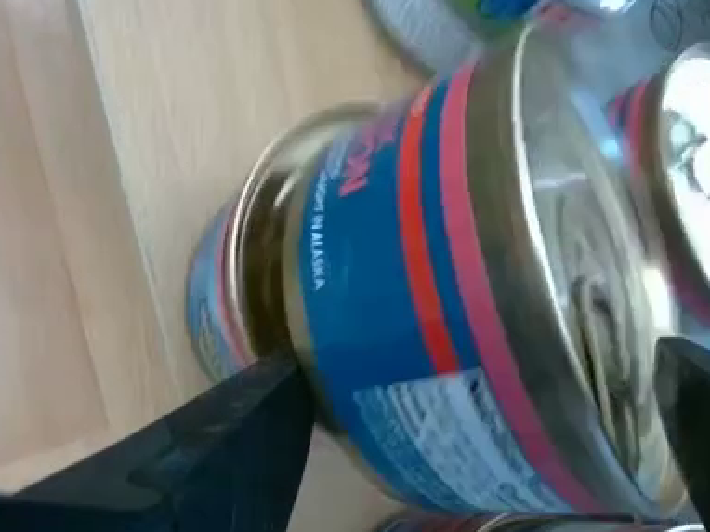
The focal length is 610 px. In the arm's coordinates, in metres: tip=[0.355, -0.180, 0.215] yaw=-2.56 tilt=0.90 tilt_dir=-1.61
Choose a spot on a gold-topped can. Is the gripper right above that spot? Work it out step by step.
Gold-topped can: at (460, 292)
Where the gripper would land: (154, 440)
Gap right in the picture ≈ -0.022 m (measured in the arm's xy plane; from this camera angle, the point appears right of the landing spot)
Gap up in the picture ≈ 0.006 m
Picture right, in the arm's axes = (cos(yaw), sin(yaw)) = (cos(-2.56), sin(-2.56)) = (-0.836, -0.549)
Picture up, in the arm's axes = (-sin(yaw), cos(yaw)) = (0.549, -0.836)
Move = gap right × picture right + gap up × picture up = -0.022 × (-0.836, -0.549) + 0.006 × (0.549, -0.836) = (0.022, 0.007) m
Target = tip + move = (0.355, -0.180) + (0.022, 0.007) = (0.377, -0.173) m
Distance to move = √(0.022² + 0.007²) = 0.023 m
Lined up (within 0.02 m)? 0.023 ≥ 0.02, so no
